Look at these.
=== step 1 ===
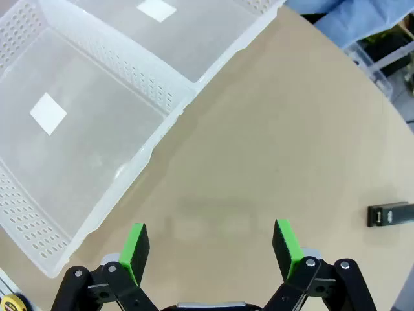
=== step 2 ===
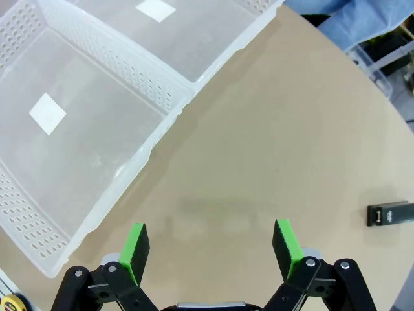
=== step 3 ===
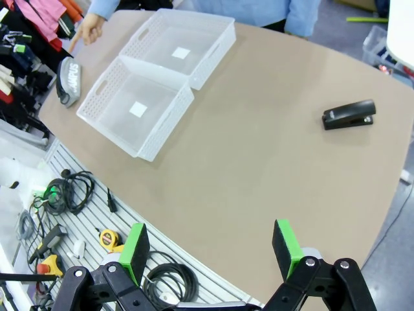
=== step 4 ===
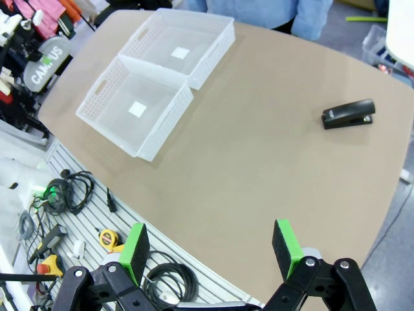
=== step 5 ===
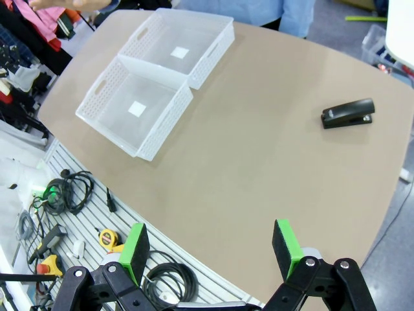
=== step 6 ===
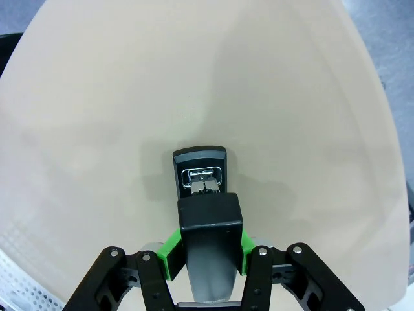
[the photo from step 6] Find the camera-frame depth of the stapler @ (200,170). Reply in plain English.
About 138 mm from the camera.
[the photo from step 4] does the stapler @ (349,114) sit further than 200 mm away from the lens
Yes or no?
yes
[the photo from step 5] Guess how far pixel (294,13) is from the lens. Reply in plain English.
I'd say 551 mm.
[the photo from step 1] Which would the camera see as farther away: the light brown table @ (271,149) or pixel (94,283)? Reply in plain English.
It would be the light brown table @ (271,149).
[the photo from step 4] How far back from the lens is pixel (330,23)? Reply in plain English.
Its depth is about 1565 mm.
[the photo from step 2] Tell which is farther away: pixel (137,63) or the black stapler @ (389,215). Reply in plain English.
My answer is the black stapler @ (389,215).
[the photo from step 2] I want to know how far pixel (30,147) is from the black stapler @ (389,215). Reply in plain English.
Looks like 493 mm.
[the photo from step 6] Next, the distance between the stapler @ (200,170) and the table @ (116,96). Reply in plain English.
69 mm
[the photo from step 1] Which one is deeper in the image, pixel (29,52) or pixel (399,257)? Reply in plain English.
Pixel (399,257), I'd say.
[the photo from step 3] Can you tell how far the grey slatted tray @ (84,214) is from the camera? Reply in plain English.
Roughly 745 mm.
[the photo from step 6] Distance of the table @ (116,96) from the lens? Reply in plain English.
About 134 mm from the camera.
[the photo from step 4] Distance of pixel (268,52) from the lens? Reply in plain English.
552 mm, roughly.
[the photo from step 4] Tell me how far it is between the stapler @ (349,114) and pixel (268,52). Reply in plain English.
About 271 mm.
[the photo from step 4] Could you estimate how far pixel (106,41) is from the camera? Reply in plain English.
The camera is 803 mm from pixel (106,41).
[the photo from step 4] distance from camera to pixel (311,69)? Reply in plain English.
That's 501 mm.
